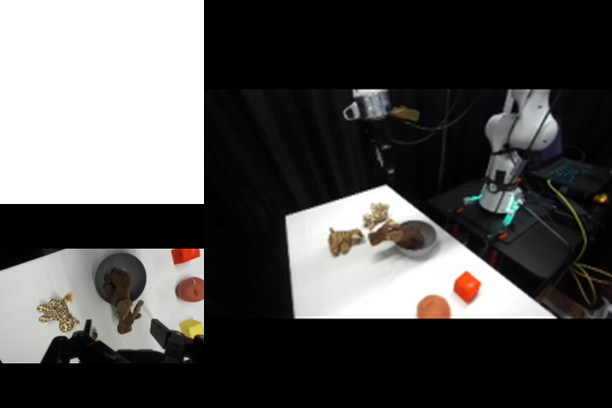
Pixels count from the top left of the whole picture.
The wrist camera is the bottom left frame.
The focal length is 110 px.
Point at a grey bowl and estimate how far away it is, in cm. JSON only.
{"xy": [137, 268], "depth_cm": 40.1}
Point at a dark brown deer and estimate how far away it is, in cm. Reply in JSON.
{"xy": [121, 295], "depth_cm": 36.0}
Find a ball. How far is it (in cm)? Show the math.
Location: (191, 289)
Opposite edges: (189, 278), (189, 301)
Size in the image = 301 - 278 = 23 px
Actual size ≈ 8.6 cm
Distance from the camera = focal length × actual size / size in the image = 110 × 8.6 / 23 = 41.1 cm
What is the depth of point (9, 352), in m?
0.476
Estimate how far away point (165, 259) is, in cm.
42.9
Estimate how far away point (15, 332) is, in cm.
46.0
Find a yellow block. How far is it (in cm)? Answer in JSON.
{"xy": [191, 328], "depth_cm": 43.4}
